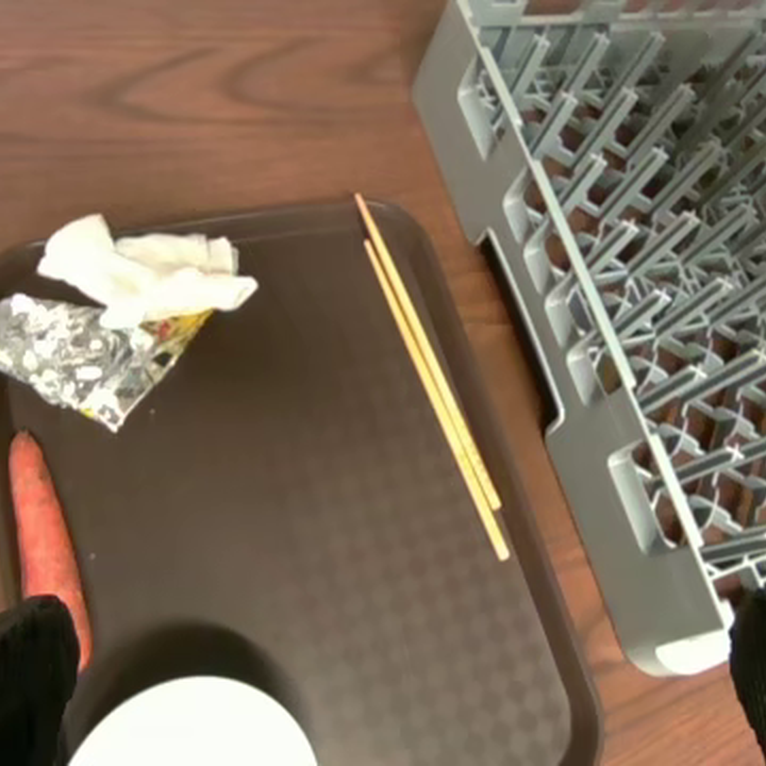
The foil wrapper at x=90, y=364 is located 14.2 in from the end effector's fingertips.
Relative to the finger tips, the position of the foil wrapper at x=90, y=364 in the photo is higher.
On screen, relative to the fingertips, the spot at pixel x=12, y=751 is lower.
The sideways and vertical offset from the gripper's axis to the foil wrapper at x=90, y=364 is 7.2 in left and 3.7 in down.
